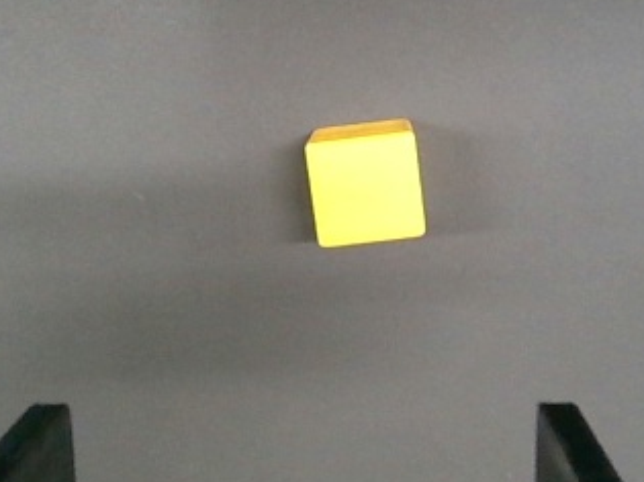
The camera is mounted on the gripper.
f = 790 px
Q: Is it more than 50 centimetres from the camera to pixel (548, 264)? Answer yes or no.
A: No
Q: Estimate the camera's range to pixel (7, 58).
A: Approximately 40.2 centimetres
Q: Is pixel (600, 344) in front of pixel (418, 225), as seen from the camera? Answer yes or no.
A: No
Q: Distance of pixel (548, 264) relative to pixel (146, 92)?
A: Approximately 22.8 centimetres
Q: how far away is pixel (146, 92) from the camera in this shot
A: Approximately 40.3 centimetres
